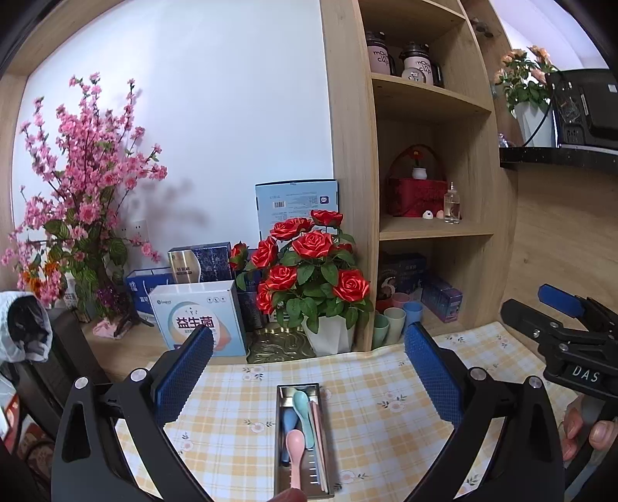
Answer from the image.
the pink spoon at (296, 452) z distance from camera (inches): 13.4
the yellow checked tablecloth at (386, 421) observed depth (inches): 16.0
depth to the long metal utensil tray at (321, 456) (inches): 12.7
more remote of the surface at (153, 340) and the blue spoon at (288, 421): surface at (153, 340)
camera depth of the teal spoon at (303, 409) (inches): 17.5
